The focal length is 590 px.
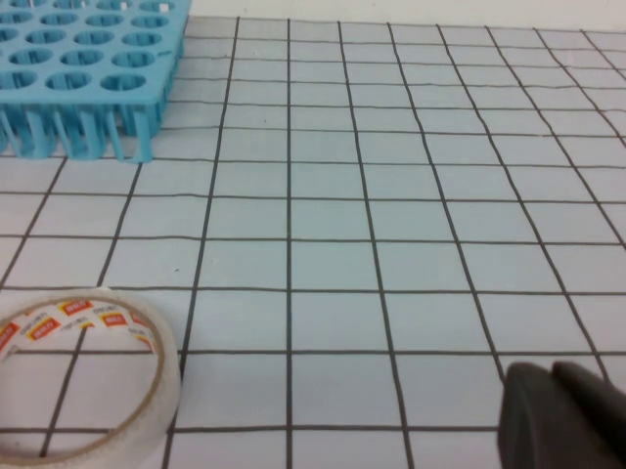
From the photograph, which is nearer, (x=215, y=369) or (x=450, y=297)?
(x=215, y=369)

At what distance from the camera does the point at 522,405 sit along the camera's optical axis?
99mm

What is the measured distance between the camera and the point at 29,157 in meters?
0.38

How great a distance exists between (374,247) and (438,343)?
71 millimetres

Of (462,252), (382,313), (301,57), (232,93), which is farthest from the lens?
(301,57)

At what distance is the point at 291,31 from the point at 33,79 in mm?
257

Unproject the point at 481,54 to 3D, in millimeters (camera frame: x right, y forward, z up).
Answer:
(156, 528, 167)

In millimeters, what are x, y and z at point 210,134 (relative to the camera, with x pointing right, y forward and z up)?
(-66, 410, 75)

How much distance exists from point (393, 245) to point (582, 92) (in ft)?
0.86

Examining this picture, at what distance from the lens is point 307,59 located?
506 millimetres

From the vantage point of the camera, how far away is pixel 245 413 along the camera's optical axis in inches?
9.77

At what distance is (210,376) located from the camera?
261 millimetres

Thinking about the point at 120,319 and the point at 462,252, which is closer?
the point at 120,319

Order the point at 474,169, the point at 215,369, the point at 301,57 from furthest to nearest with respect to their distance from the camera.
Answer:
the point at 301,57 → the point at 474,169 → the point at 215,369

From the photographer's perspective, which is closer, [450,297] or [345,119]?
[450,297]

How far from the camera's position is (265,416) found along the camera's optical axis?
0.25 meters

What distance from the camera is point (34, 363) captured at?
0.26 meters

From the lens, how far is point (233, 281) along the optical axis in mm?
304

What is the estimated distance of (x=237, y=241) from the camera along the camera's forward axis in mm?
328

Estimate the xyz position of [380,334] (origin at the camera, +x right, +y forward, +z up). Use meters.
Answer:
(0.036, 0.283, -0.045)

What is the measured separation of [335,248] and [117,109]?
0.576 feet

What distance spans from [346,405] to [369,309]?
57 millimetres

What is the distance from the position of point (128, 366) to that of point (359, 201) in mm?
168
